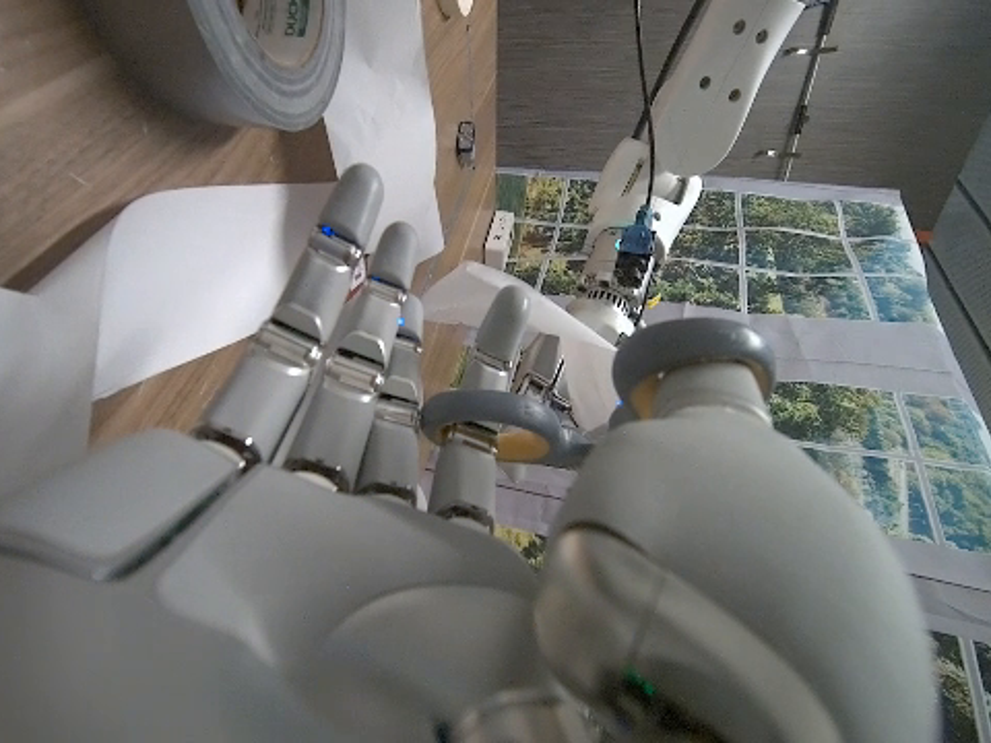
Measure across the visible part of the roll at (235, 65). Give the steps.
Real size ≈ 10.4 cm
Endpoints: (122, 65), (339, 65)
Apparent size = 339 - 122 = 217 px
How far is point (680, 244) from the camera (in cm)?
100.1
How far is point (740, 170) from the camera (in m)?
1.810
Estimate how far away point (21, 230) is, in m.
0.164
